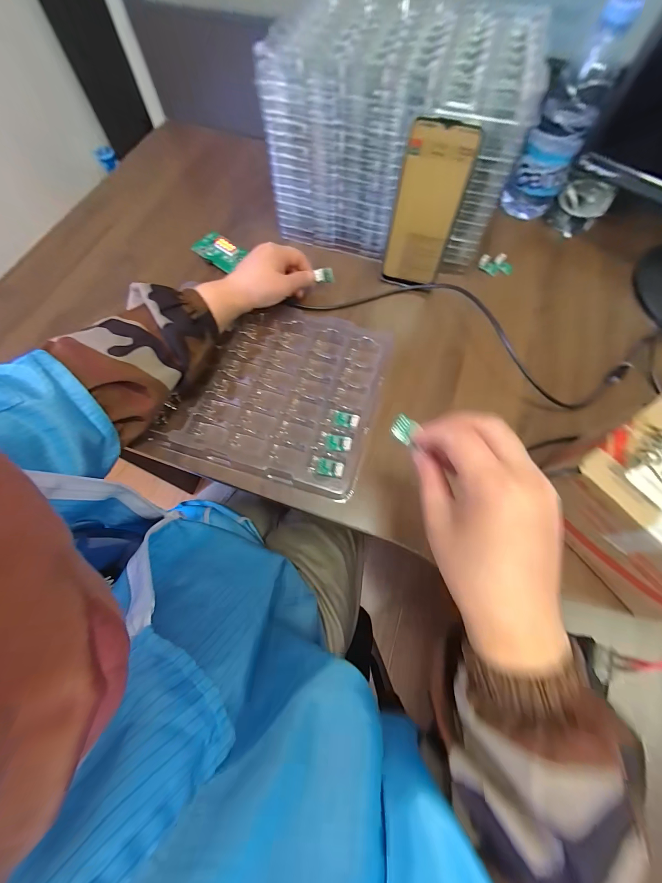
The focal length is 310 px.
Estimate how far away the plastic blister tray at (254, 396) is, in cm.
35.9
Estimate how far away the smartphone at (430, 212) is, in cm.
36.6
